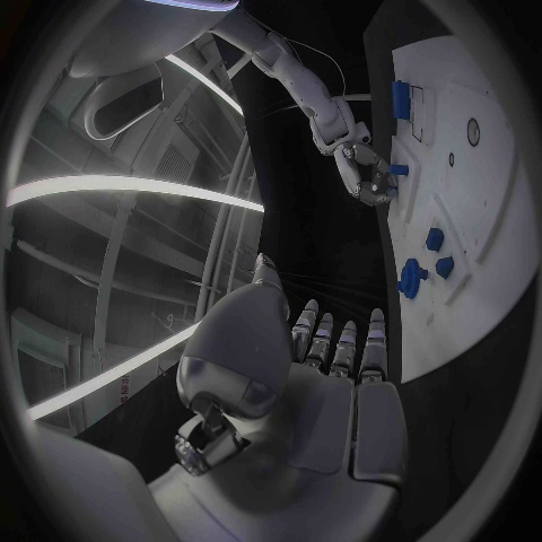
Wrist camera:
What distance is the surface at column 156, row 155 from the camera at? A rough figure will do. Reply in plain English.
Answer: Relative to the camera, the surface at column 156, row 155 sits at a depth of 169 cm.
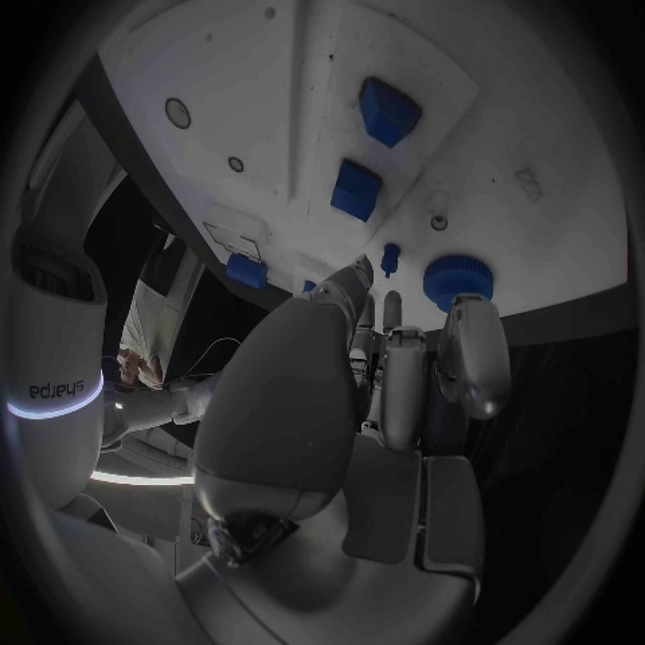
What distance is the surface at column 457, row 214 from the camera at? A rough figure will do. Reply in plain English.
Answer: Relative to the camera, the surface at column 457, row 214 sits at a depth of 8 cm.
